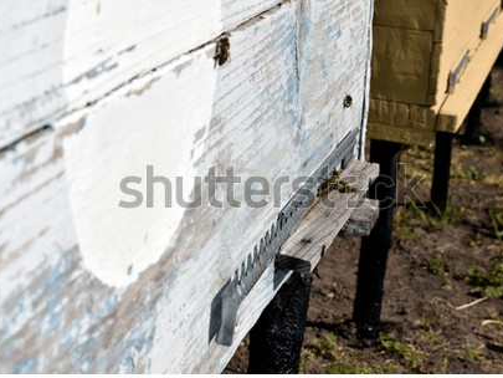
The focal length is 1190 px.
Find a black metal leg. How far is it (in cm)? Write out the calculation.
Position in the image: (378, 240)
Opposite edges: (365, 337), (390, 143)
Size in the image = √((390 - 365)² + (337 - 143)²) = 196 px
Real size ≈ 24.0 cm
Depth = focal length · real size / size in the image = 1190 · 24.0 / 196 = 145.7 cm
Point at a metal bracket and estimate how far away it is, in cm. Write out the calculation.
Position in the image: (277, 239)
Opposite edges: (217, 341), (354, 129)
Size in the image = √((354 - 217)² + (341 - 129)²) = 252 px
Real size ≈ 18.3 cm
Depth = focal length · real size / size in the image = 1190 · 18.3 / 252 = 86.4 cm
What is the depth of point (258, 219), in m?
0.843
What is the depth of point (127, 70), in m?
0.635
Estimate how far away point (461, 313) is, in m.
1.612
